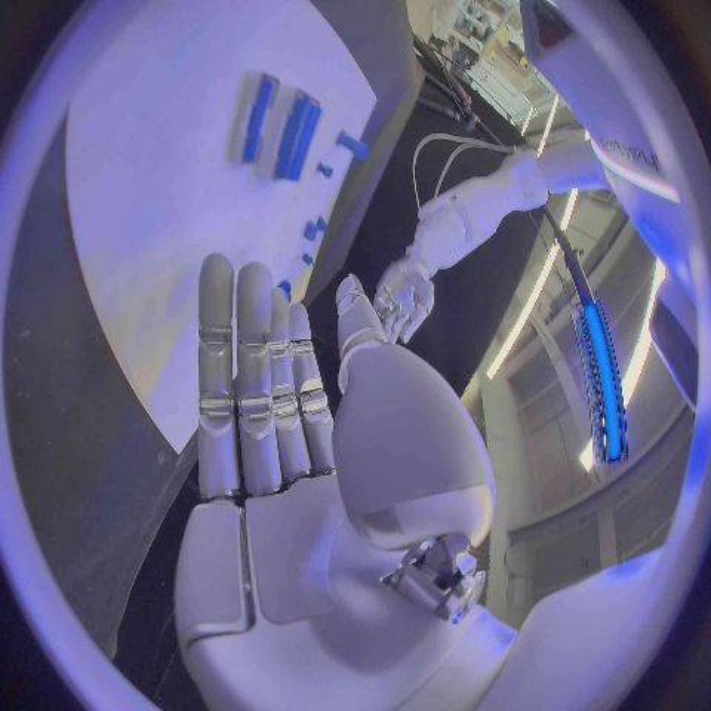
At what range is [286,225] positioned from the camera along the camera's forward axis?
23.6 centimetres

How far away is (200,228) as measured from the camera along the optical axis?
115 millimetres

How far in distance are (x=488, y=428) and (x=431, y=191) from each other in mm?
1821

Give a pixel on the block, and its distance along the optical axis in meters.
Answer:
(296, 134), 0.121 meters

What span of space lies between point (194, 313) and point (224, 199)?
0.281ft

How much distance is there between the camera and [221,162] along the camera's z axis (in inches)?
3.87

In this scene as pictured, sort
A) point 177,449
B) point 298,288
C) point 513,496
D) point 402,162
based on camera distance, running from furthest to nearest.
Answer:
point 513,496 > point 402,162 > point 298,288 > point 177,449

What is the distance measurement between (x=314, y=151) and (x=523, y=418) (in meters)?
3.11

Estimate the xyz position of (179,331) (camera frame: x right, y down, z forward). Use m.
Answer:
(-0.148, -0.017, 0.139)

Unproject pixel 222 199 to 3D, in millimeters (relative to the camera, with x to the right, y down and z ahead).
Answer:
(-98, -97, 120)

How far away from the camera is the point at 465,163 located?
0.51m

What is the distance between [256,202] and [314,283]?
41.3 centimetres

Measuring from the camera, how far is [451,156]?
20.13 inches

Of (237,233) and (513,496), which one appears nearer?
(237,233)

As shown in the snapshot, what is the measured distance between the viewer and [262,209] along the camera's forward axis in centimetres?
17.4

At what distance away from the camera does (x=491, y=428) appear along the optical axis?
5.392 ft

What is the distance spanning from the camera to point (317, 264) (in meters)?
0.49

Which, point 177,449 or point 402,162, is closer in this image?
point 177,449
